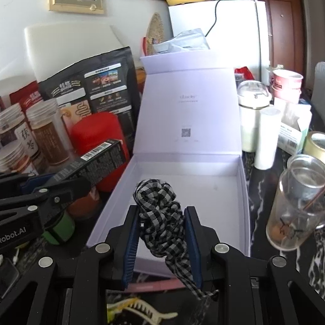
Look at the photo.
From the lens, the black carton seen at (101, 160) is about 7.0 in away.
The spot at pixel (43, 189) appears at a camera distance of 4.9 in.
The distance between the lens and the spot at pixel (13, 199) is 4.0 in.
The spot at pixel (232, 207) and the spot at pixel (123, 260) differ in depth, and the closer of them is the spot at pixel (123, 260).
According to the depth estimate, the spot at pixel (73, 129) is 13.2 in from the camera.
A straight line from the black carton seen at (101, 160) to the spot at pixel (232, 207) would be 9.6 in long.
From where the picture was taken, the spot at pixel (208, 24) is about 29.4 in away.
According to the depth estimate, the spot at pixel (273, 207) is 9.2 in from the camera.
